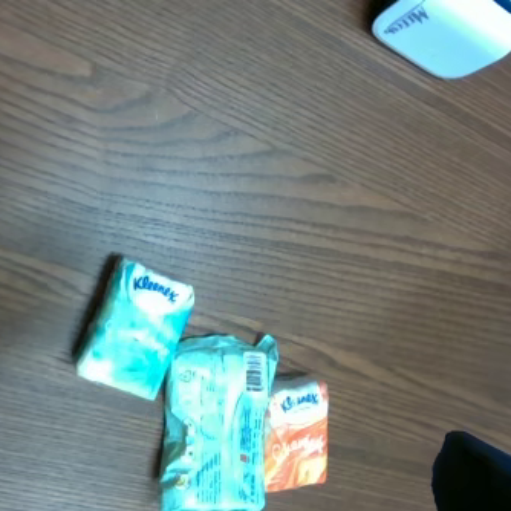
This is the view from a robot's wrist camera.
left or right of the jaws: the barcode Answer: right
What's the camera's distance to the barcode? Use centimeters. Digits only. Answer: 33.0
